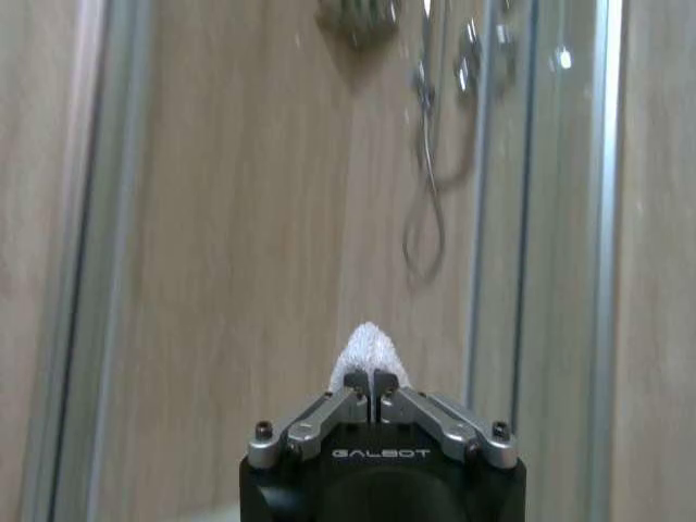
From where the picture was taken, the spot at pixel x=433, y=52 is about 107 centimeters away.
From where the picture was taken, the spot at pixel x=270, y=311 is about 111 centimeters away.
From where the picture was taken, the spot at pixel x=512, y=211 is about 91 centimeters away.
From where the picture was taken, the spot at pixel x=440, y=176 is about 104 centimeters away.
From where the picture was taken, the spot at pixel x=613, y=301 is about 71 centimeters away.
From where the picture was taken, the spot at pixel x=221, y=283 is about 100 centimeters away.
